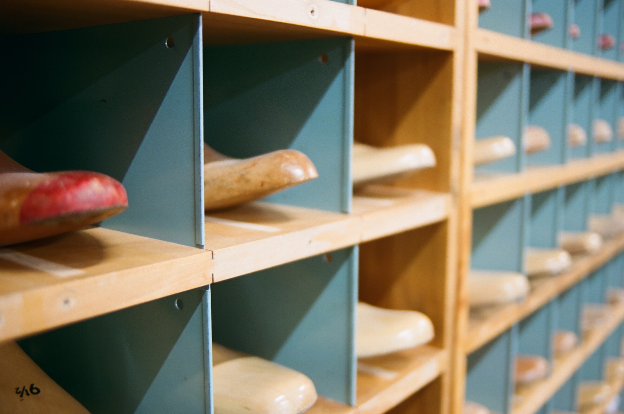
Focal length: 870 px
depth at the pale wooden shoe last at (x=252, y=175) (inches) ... 35.5
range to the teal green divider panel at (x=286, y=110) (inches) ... 39.6
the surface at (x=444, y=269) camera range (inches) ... 45.8
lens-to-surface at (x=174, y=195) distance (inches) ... 32.2
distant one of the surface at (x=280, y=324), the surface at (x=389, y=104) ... surface at (x=389, y=104)
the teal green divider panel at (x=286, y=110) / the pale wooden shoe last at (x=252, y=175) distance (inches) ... 5.3
